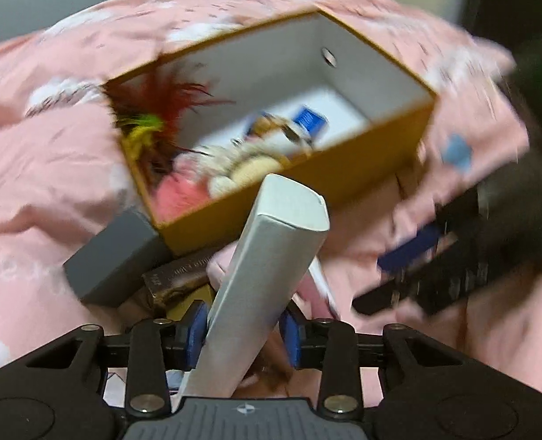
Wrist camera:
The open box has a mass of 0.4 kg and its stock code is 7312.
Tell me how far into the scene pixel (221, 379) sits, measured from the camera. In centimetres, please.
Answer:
About 13.4 centimeters.
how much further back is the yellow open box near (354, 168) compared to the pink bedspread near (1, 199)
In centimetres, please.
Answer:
About 10.2 centimeters.
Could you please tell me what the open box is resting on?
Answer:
The open box is resting on pink fabric that looks like bedding.
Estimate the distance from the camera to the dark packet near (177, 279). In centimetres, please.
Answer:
About 25.5 centimeters.
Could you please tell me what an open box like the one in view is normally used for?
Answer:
It is normally used for storing or carrying things.
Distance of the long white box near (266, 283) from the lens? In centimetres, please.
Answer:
About 11.4 centimeters.
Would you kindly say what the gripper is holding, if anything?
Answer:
The gripper is holding a long, white, box-like object between its dark fingers.
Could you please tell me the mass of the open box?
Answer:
The open box has a mass of 0.4 kg.
